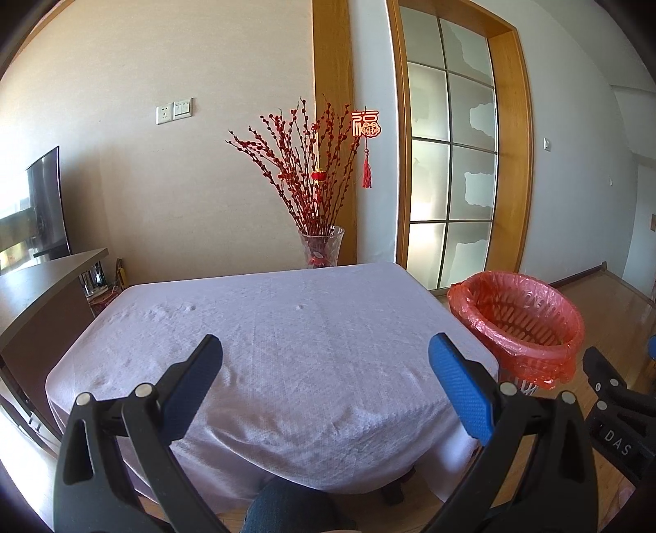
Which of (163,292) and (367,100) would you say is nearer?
(163,292)

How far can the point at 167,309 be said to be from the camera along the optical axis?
0.419 metres

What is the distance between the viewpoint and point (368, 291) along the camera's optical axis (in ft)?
1.561

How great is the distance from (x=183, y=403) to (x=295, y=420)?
0.188 metres

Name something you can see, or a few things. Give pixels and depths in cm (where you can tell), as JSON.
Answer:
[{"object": "pale lilac cloth", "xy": [279, 340], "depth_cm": 34.7}, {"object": "TV", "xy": [49, 208]}]

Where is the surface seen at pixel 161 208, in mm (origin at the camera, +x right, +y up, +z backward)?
(-729, 261, -919)

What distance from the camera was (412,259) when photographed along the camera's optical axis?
62.41 inches

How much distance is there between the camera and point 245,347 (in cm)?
33.1

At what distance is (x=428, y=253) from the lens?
158.8 centimetres

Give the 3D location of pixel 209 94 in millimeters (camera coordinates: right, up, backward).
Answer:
(-481, 715, -774)

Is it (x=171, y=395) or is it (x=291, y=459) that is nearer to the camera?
(x=171, y=395)

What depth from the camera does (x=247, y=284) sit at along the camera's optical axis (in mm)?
516

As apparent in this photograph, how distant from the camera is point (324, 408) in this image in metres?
0.236

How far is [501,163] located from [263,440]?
1981mm

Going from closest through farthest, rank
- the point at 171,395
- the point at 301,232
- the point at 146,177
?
the point at 171,395 < the point at 301,232 < the point at 146,177

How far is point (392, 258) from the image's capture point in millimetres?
1207

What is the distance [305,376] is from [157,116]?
3.778ft

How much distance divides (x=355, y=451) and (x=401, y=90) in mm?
1228
